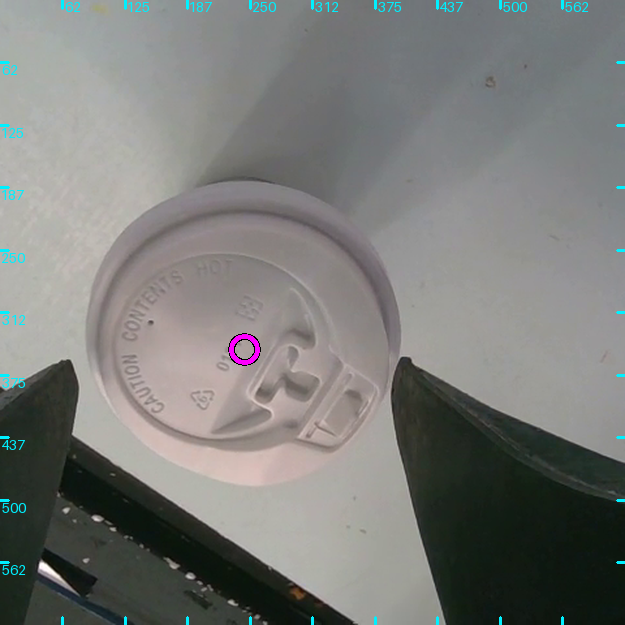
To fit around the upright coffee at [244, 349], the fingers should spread 3 inches.
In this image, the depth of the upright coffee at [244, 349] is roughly 6 inches.
